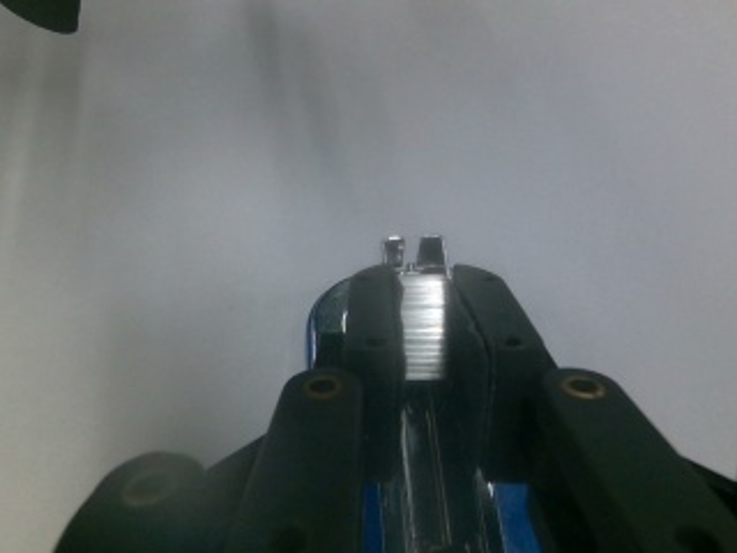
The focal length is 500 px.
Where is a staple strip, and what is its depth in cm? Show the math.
Pixel: (422, 323)
Endpoints: (422, 275), (422, 379)
Size in the image = 379 - 275 = 104 px
True size ≈ 2.0 cm
Distance from the camera = focal length · true size / size in the image = 500 · 2.0 / 104 = 9.6 cm
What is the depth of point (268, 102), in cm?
19.8
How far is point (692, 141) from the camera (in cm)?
18.6
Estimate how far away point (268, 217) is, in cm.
17.1
